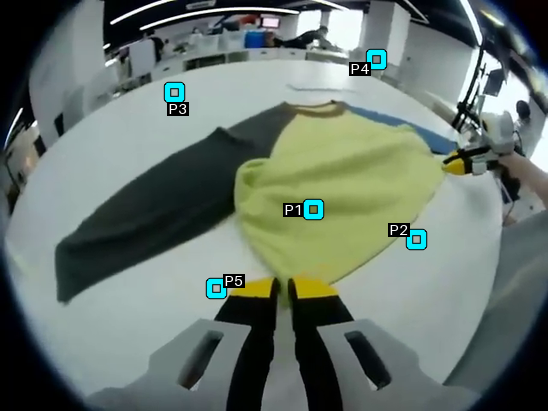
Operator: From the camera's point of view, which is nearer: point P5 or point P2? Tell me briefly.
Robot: Pretty sure it's point P5.
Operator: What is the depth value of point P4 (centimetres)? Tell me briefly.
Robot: The depth is 272.1 cm.
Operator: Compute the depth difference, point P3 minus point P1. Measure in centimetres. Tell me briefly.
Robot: That's about 24.6 cm.
